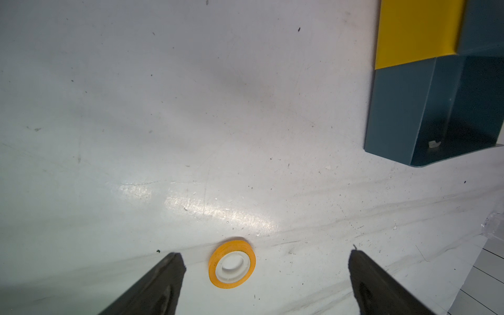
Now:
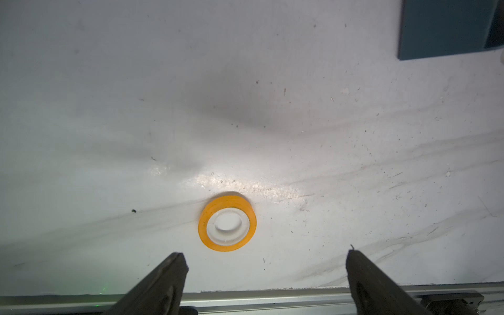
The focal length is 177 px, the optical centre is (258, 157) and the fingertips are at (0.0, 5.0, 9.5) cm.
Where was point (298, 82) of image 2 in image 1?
[298, 160]
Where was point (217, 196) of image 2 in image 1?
[227, 240]
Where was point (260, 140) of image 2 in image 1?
[266, 198]
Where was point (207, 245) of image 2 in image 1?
[213, 282]
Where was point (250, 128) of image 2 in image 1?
[260, 189]
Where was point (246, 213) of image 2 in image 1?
[248, 255]
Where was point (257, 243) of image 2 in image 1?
[252, 281]
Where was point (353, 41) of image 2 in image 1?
[336, 137]
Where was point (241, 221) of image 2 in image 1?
[243, 262]
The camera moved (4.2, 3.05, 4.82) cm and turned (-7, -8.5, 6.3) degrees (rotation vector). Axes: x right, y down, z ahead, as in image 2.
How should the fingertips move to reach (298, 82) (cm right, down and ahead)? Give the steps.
Same point in image 1: (298, 160)
Lens distortion: small, but non-square pixels can throw off triangulation
Depth by eye ≈ 14.8 cm
Right of the camera ≈ 3.3 cm
Down from the camera ≈ -5.9 cm
Offset = (right, down, depth) - fingertips = (3.3, -5.9, 14.8) - (0.0, 5.0, 9.5) = (3.3, -10.9, 5.3) cm
Between the fingers? no
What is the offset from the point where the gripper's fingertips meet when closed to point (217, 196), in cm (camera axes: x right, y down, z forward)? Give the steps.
Same point in image 1: (227, 240)
Lens distortion: small
Corrected for the turn = (227, 240) rotated by (7, 8.5, -6.3) degrees = (262, 215)
Disparity in x = 262 - 217 = 45 px
Pixels from centre = 262 - 258 = 4 px
Depth = (focal length × move right - pixels from centre × move ahead) / disparity = (177 × 4.2 - 4 × 4.82) / 45 = (743.4 - 19.28) / 45 = 724.12 / 45 = 16.1 cm
Right of the camera ≈ -3.7 cm
Down from the camera ≈ 3.3 cm
Offset = (right, down, depth) - fingertips = (-3.7, 3.3, 16.1) - (0.0, 5.0, 9.5) = (-3.7, -1.7, 6.6) cm
Between the fingers? no
